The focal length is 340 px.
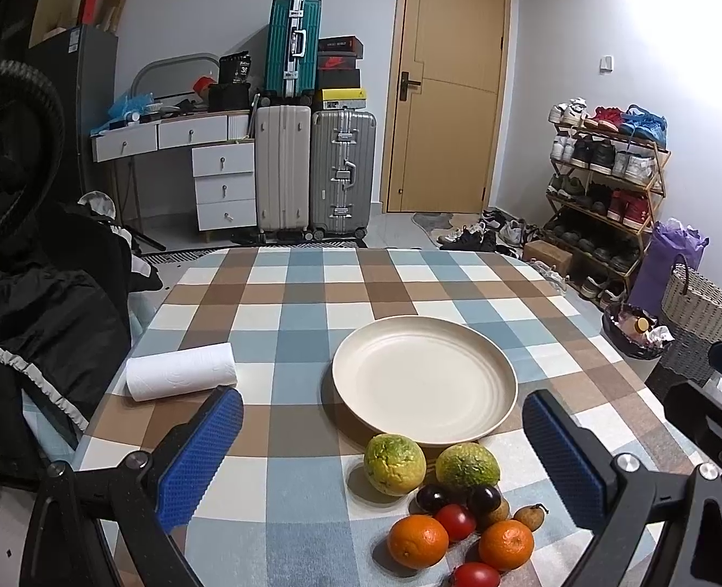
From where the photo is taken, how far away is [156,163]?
1.97 metres

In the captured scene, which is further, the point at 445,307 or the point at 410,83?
the point at 410,83

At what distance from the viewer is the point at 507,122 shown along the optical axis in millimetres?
2530

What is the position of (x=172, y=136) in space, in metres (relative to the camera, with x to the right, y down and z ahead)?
(-1.142, -0.927, 1.614)

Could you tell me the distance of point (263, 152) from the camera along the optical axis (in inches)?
71.90

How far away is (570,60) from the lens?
166.7 cm

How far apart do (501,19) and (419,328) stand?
3.09 m

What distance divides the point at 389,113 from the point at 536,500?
2.65 meters

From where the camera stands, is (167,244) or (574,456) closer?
(574,456)

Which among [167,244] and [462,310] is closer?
[462,310]

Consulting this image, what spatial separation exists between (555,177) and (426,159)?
44.82 inches

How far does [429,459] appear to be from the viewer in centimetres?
30.6

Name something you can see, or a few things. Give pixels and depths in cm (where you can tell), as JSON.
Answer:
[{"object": "round red tomato", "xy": [455, 522], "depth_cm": 21.9}, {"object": "checked tablecloth", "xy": [293, 298], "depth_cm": 56.4}, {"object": "oval red tomato", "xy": [475, 580]}, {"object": "cream plate", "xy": [374, 381], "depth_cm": 40.1}]

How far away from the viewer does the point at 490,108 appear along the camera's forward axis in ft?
8.01

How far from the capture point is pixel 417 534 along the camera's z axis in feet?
0.66

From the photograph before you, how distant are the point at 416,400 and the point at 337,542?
193mm

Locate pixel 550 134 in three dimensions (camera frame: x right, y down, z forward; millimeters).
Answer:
(1437, -1233, 2069)

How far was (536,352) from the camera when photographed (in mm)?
460
